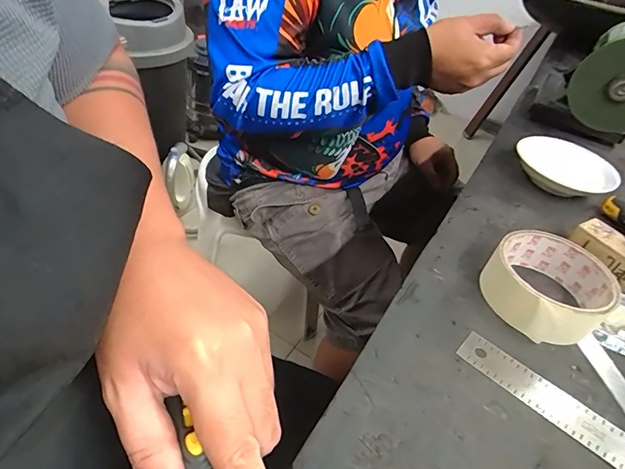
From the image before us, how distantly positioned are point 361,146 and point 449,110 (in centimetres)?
188.4

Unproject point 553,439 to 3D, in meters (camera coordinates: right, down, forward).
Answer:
(0.146, 0.126, 0.272)

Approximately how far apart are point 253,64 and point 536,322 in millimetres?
396

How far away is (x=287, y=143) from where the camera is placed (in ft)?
2.24

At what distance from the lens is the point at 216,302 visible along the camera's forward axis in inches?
8.62

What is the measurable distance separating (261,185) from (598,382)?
0.54m

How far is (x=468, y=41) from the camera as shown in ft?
1.55

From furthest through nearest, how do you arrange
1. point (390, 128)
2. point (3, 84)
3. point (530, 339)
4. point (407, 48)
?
point (390, 128) → point (407, 48) → point (530, 339) → point (3, 84)

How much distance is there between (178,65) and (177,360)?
4.359 feet

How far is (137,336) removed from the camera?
7.85 inches

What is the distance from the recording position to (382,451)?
9.69 inches

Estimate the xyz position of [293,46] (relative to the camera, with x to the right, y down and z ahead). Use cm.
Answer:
(-2.5, -23.1, 52.1)

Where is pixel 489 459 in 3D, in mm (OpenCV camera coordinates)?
(102, 130, 254)

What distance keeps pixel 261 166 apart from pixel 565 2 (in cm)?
62.5

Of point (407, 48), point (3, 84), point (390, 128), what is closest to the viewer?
point (3, 84)

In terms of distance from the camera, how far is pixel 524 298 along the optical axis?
1.033 ft

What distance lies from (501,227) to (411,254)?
56.9 cm

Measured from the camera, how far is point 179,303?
21.2 cm

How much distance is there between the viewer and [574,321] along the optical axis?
310mm

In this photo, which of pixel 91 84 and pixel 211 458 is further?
pixel 91 84

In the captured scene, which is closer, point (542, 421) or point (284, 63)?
point (542, 421)

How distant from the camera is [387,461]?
24.3 cm
